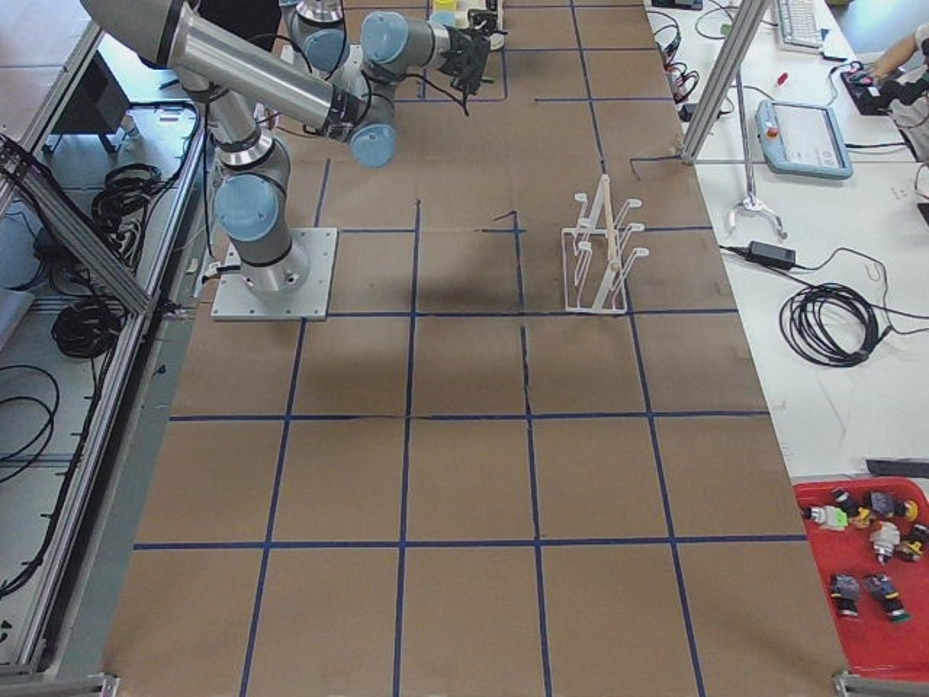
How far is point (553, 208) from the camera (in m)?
1.332
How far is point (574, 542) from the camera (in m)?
0.943
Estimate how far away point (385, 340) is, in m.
1.149
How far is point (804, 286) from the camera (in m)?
1.296
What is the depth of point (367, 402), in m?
1.081
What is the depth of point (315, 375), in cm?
111.4
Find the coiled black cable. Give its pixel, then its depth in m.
(828, 324), 1.231 m
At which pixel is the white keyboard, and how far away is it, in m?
(813, 29), 1.770 m
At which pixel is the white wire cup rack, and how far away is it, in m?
(595, 267), 1.228 m
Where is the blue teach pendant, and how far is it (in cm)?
(797, 138), 151.5 cm
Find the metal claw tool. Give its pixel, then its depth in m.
(751, 204), 1.412 m
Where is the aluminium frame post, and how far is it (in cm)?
(743, 28), 110.1 cm
